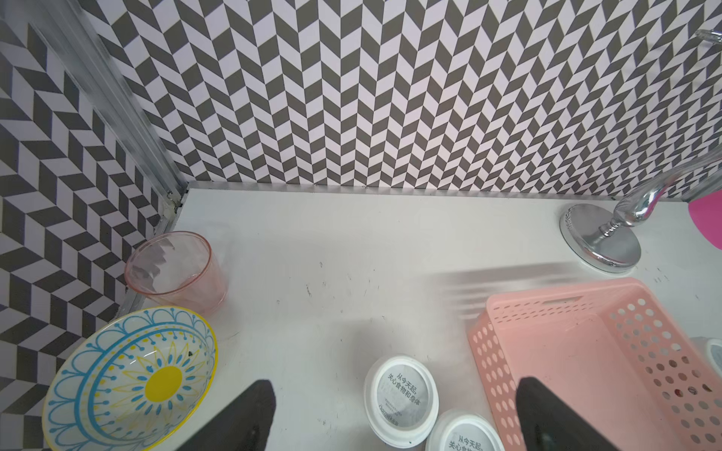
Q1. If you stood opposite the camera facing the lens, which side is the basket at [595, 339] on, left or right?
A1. Left

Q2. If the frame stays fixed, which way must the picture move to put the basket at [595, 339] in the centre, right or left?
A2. Left

